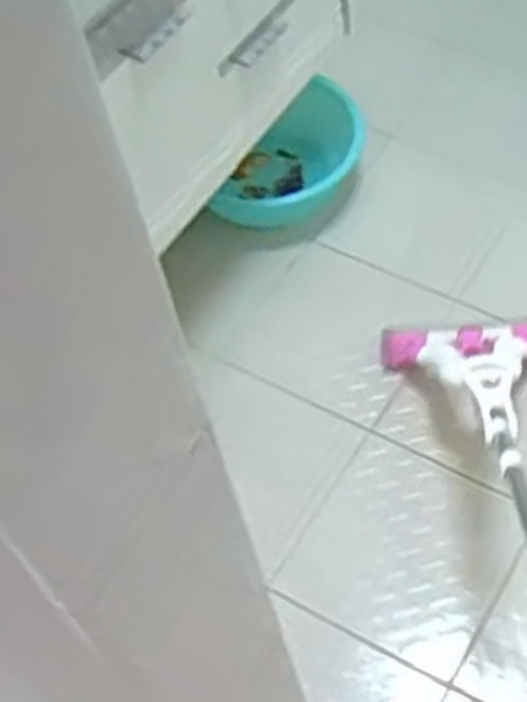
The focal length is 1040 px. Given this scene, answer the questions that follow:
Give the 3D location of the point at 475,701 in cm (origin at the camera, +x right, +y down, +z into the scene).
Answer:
(27.7, 45.8, 133.7)

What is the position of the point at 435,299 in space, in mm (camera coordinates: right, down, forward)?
(283, -84, 1690)

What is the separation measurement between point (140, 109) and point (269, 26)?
0.281 m

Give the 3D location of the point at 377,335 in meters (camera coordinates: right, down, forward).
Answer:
(0.185, -0.024, 1.667)

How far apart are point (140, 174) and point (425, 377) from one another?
0.549 m

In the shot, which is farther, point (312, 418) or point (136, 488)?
point (312, 418)

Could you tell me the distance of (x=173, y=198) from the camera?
4.608ft

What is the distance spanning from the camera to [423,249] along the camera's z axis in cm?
174.0

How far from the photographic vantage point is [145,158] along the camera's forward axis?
1305 millimetres

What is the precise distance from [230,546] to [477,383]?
772 millimetres

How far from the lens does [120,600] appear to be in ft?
1.790

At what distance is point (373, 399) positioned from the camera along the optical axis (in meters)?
1.595

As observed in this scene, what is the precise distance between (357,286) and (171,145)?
491 mm

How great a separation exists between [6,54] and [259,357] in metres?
1.348

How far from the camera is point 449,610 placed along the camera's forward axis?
140.1cm

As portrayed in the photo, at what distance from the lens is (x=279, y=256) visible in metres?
1.745

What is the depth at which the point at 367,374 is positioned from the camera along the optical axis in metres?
1.616

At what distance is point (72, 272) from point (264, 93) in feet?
3.698

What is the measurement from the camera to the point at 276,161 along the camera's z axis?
1826 mm

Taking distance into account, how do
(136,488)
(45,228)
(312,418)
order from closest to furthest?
(45,228)
(136,488)
(312,418)

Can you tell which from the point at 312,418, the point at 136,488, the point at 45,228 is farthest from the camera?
the point at 312,418

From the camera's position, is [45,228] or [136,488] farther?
[136,488]
